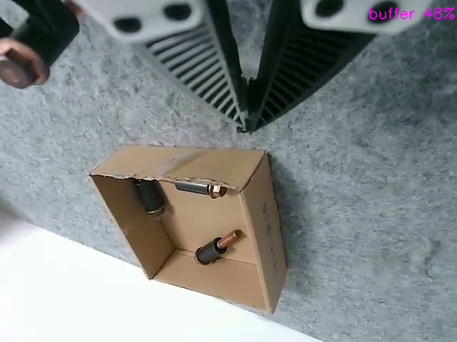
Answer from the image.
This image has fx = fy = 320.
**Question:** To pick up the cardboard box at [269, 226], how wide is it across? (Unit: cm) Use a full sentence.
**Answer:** The cardboard box at [269, 226] is approximately 15.8 centimetres in width.

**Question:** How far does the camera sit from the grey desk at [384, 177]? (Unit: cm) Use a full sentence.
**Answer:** Relative to the camera, the grey desk at [384, 177] sits at a depth of 22.2 centimetres.

